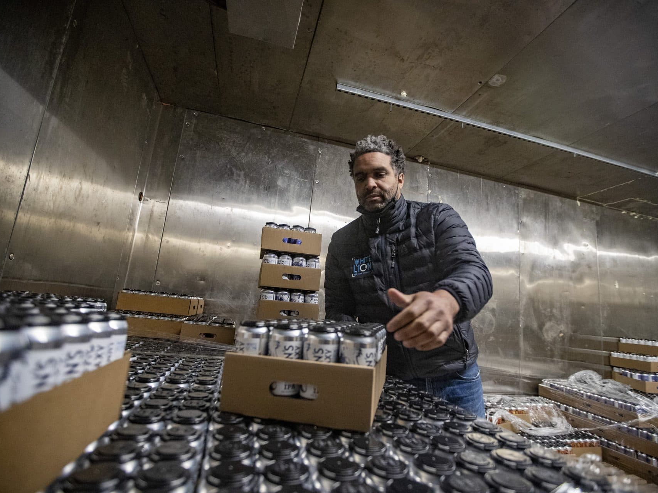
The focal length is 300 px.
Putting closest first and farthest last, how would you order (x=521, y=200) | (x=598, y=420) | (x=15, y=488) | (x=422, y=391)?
(x=15, y=488) → (x=422, y=391) → (x=598, y=420) → (x=521, y=200)

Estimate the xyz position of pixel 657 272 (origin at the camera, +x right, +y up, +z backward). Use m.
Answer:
(5.77, -0.45, -5.09)

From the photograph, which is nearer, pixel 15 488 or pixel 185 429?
pixel 15 488

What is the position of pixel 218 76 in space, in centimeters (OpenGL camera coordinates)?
(-110, 171, -311)

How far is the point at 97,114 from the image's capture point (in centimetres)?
232

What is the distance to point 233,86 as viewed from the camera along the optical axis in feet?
10.6

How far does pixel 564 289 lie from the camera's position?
4532 millimetres

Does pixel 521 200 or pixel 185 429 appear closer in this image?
pixel 185 429

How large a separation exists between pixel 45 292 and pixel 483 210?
4830 millimetres

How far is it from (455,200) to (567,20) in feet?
7.85

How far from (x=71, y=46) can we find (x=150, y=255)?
76.2 inches

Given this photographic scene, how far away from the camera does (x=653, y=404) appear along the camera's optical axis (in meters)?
3.01

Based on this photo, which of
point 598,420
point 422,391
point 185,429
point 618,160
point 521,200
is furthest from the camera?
point 521,200

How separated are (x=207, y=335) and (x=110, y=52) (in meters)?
2.34

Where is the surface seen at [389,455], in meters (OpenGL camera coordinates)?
(0.13, -0.44, -0.64)

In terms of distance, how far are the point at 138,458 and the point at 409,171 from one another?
420cm

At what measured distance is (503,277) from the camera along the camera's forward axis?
14.1 feet

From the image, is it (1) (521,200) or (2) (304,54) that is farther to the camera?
(1) (521,200)

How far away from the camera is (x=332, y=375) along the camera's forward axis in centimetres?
73

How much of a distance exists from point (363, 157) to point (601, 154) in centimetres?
380

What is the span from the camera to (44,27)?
1.71 m

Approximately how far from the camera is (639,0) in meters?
1.99

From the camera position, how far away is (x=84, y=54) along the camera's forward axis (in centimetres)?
207
